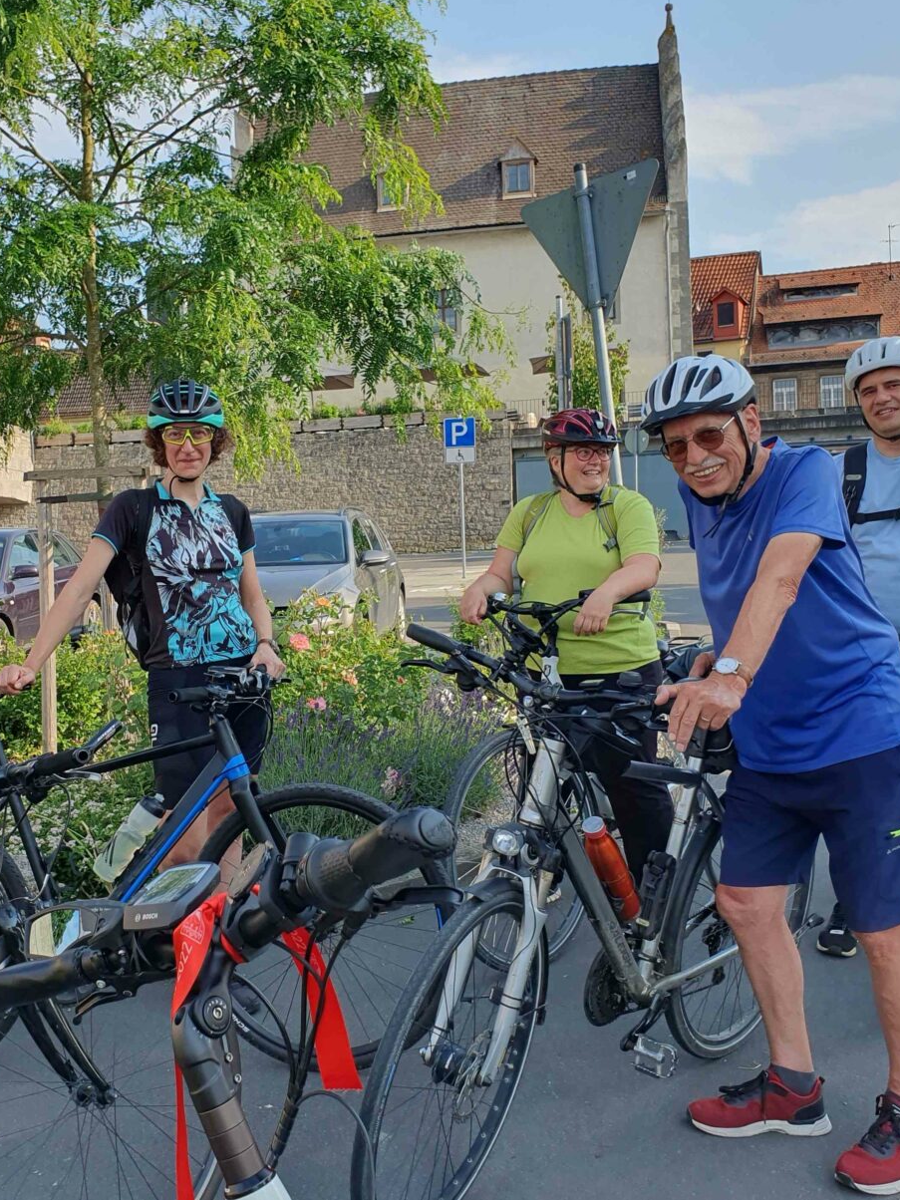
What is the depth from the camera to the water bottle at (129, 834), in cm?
322.1
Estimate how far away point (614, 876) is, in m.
3.04
